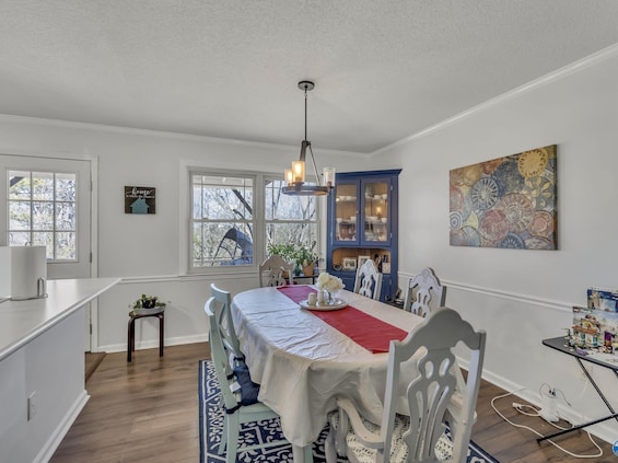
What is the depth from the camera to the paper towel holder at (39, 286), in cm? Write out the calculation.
Edges: (9, 299), (47, 293)
Actual size across the view ≈ 22.0 cm
Size in the image = sqrt((47 - 9)^2 + (299 - 293)^2) = 38 px
Focal length ≈ 330 px
Distance = focal length * actual size / size in the image = 330 * 22.0 / 38 = 191.1 cm
